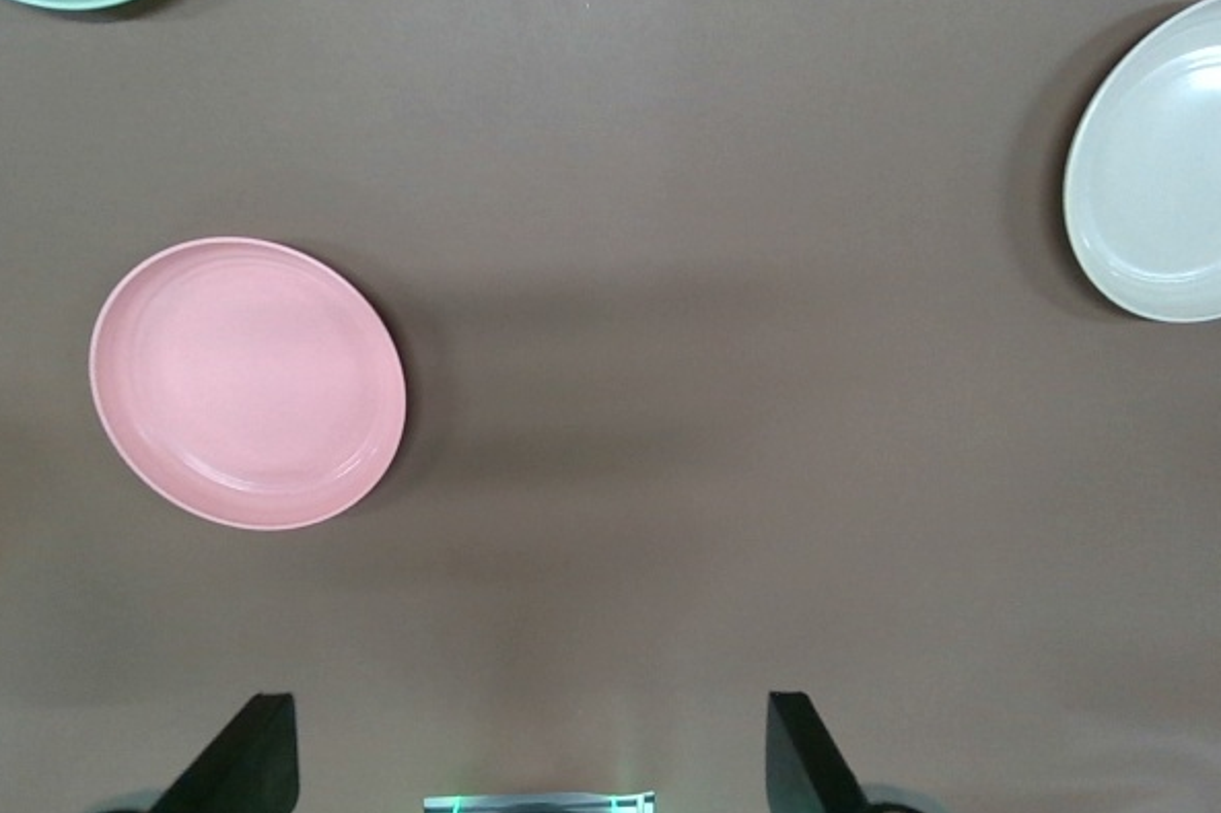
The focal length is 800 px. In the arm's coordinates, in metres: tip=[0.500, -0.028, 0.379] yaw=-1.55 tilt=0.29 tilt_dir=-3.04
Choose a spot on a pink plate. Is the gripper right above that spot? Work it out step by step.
Pink plate: at (246, 377)
Where the gripper would land: (553, 287)
Offset right in the picture ≈ -0.206 m
Offset up in the picture ≈ -0.054 m
Picture right, in the arm's axes = (cos(yaw), sin(yaw)) = (cos(-1.55), sin(-1.55)) = (0.021, -1.000)
Picture up, in the arm's axes = (-sin(yaw), cos(yaw)) = (1.000, 0.021)
Move = offset right × picture right + offset up × picture up = -0.206 × (0.021, -1.000) + (-0.054) × (1.000, 0.021) = (-0.058, 0.205) m
New position = tip + move = (0.500, -0.028) + (-0.058, 0.205) = (0.442, 0.177) m
Length of the move = √((-0.058)² + 0.205²) = 0.213 m
Lined up (within 0.02 m)? 0.213 ≥ 0.02, so no
